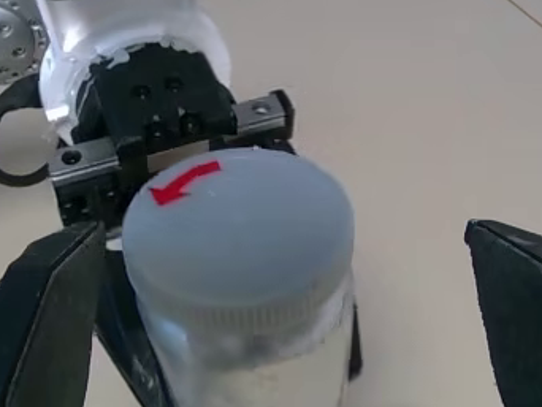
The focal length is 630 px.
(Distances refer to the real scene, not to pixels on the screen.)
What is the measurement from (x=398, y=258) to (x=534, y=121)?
0.744ft

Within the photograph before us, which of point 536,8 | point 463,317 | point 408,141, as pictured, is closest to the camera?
point 463,317

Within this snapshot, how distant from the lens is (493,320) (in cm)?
11.4

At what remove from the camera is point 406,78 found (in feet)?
2.005

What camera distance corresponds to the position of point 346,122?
1.800 feet

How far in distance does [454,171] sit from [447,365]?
0.184 meters

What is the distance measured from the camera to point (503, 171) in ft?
1.647

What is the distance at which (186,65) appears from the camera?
18.0 cm

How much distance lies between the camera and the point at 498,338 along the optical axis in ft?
0.365

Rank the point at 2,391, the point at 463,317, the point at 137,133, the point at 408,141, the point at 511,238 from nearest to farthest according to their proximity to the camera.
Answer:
the point at 2,391, the point at 511,238, the point at 137,133, the point at 463,317, the point at 408,141

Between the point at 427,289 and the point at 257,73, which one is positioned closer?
the point at 427,289

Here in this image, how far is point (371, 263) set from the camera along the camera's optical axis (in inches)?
16.68

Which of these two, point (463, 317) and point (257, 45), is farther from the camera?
point (257, 45)

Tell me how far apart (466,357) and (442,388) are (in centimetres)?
2.9

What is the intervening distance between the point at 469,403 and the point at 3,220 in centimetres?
33.2

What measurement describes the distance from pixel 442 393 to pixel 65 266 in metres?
0.300

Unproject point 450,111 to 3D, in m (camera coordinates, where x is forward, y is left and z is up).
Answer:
(0.568, -0.161, 0.083)

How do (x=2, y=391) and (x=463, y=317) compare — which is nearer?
(x=2, y=391)

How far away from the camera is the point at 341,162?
1.656 feet

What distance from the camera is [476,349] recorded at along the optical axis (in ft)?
1.235

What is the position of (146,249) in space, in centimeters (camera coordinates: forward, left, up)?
(11.4, 2.3, -0.9)

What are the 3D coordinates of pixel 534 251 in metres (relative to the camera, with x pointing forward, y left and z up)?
(0.104, -0.043, -0.008)

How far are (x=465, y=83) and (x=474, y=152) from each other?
0.116 metres
